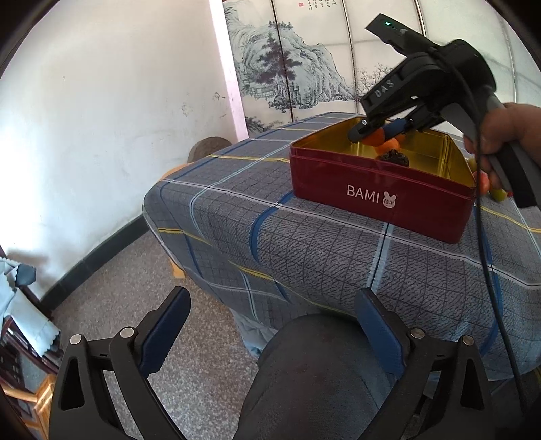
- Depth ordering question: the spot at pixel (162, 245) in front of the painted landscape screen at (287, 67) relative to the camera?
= Yes.
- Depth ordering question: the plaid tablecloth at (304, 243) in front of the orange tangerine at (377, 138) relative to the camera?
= Yes.
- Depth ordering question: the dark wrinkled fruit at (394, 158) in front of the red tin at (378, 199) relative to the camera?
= No.
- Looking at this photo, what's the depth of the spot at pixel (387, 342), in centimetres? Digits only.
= 6.6
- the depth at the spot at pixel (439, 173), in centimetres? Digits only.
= 23.9
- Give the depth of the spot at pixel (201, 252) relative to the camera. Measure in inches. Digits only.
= 13.3
